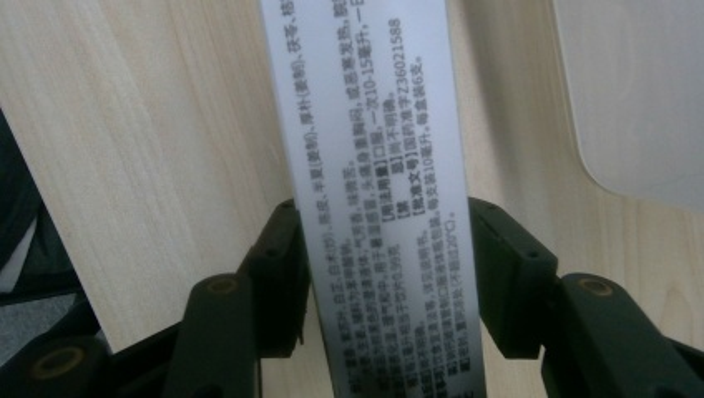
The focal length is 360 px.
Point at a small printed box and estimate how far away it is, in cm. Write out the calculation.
Position in the image: (379, 206)
Edges: (298, 207), (465, 188)
Span in the image = √((465 − 298)² + (207 − 188)²) = 168 px
Physical span ≈ 2.5 cm
Depth = focal length × physical span ÷ span in the image = 360 × 2.5 ÷ 168 = 5.4 cm
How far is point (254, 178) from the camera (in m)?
0.149
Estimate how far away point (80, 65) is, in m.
0.136
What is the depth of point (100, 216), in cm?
14.8
